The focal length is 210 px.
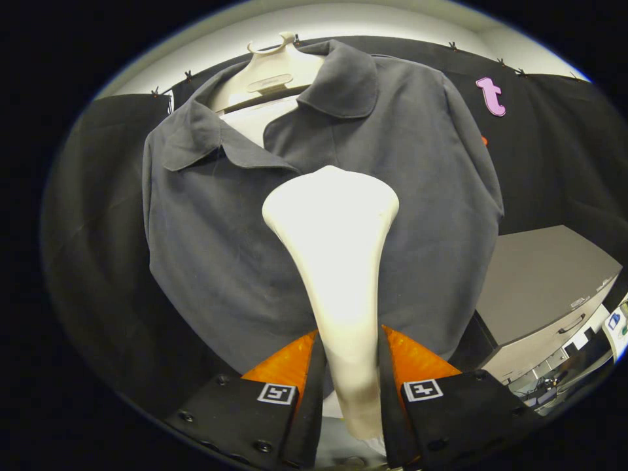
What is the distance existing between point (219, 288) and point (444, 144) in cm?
32.7

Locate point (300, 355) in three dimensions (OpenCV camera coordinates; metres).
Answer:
(-0.010, 0.076, 0.102)

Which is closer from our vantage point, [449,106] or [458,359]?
[449,106]

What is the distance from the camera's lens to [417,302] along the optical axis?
23.5 cm

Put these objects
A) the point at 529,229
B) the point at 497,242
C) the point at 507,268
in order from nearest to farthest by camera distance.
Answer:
the point at 507,268
the point at 497,242
the point at 529,229

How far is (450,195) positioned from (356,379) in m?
0.217

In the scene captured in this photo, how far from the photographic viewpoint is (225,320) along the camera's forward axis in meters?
0.263

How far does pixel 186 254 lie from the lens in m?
0.234

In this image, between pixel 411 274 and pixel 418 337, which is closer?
pixel 411 274

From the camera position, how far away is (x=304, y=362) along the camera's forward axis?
0.094 metres

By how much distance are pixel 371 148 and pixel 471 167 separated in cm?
11.5

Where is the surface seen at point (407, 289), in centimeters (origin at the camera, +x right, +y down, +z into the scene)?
(11.0, 7.4, 23.1)

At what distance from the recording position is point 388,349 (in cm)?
9.8

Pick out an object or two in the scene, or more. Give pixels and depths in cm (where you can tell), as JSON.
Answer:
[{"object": "grey flat-topped cabinet", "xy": [541, 281]}, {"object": "cream-white plastic garment steamer", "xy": [335, 261], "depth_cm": 12.1}, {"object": "dark grey collared jacket", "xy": [220, 248], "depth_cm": 22.9}, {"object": "pale plastic hanger", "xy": [266, 75]}]

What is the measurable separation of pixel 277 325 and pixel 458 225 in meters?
0.266

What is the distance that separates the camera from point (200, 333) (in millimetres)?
269

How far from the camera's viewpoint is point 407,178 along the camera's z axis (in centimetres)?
19.5

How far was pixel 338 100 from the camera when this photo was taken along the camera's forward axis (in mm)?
159
